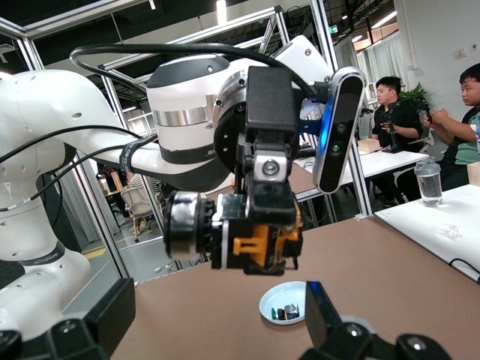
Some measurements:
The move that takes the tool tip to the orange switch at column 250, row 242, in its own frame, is 0.017 m right, 0.019 m up and 0.021 m forward.
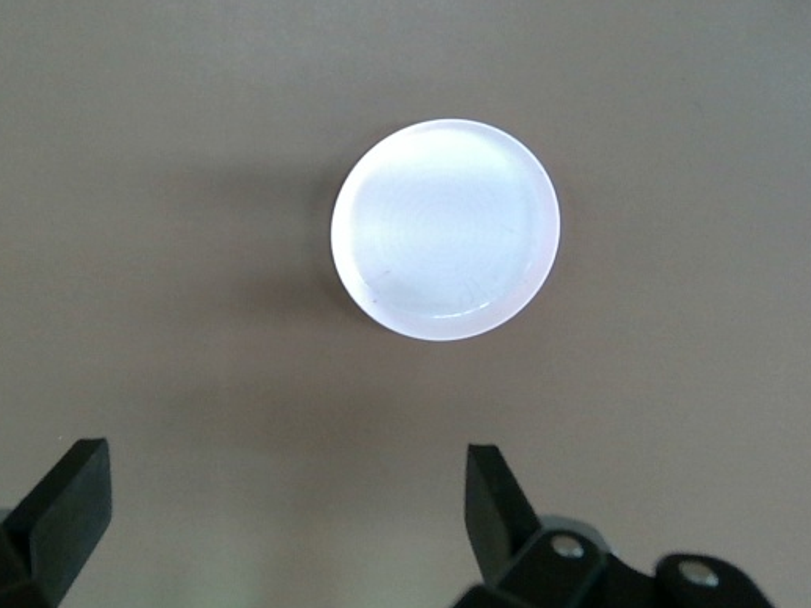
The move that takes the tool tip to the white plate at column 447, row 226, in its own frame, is 0.110 m right, 0.029 m up and 0.348 m forward.
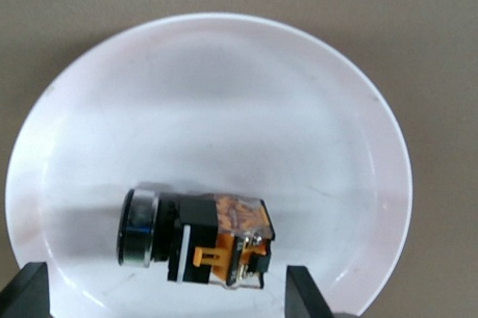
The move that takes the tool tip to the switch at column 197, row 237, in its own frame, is 0.011 m right, 0.014 m up and 0.005 m forward.
